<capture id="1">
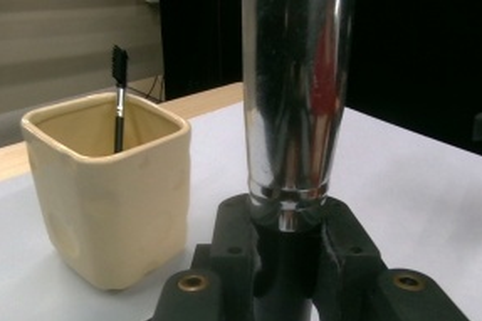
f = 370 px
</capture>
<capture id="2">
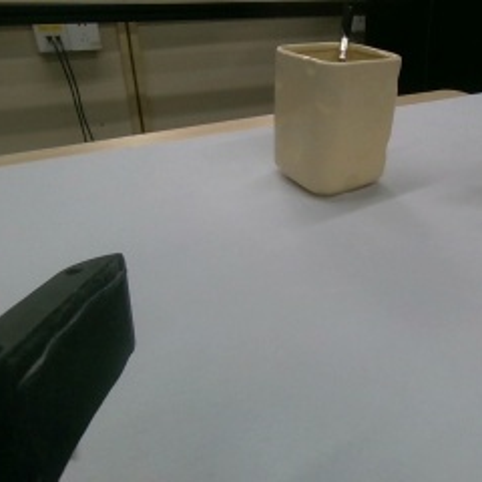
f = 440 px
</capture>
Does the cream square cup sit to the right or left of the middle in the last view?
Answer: Right.
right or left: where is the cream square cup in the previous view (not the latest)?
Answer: Left.
